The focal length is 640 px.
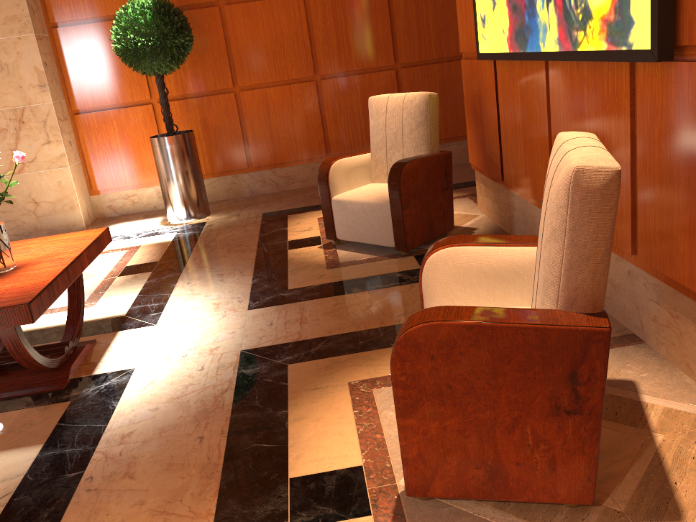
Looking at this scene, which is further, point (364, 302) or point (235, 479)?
point (364, 302)

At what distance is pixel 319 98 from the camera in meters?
6.28

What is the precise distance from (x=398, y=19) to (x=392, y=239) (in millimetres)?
3024

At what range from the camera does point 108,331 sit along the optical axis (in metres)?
3.52

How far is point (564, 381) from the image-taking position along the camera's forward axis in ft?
5.37

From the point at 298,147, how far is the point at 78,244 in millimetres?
3423

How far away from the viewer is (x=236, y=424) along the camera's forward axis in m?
2.45

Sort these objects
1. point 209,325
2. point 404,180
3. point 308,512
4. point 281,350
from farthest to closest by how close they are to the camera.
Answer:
1. point 404,180
2. point 209,325
3. point 281,350
4. point 308,512

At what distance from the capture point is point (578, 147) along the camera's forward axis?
5.60 ft

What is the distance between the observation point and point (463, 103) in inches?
252

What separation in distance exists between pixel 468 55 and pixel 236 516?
3470 millimetres

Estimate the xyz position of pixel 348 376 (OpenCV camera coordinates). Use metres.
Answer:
(0.00, 0.48, 2.68)

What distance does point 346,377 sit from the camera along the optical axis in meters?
2.68

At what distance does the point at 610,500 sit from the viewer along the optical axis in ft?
5.93

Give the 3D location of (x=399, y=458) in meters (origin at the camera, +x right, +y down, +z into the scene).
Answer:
(0.17, 0.65, 2.12)

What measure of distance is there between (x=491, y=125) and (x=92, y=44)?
398 centimetres

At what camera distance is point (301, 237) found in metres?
4.79

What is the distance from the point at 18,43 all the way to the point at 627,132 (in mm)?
5279

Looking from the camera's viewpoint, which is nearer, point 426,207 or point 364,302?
point 364,302

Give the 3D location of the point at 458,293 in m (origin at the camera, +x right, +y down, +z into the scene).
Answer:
(0.39, 0.12, 2.28)

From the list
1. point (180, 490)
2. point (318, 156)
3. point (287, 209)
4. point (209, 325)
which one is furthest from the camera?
point (318, 156)

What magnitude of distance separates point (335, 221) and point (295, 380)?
1833 mm

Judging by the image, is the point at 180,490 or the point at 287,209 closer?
the point at 180,490
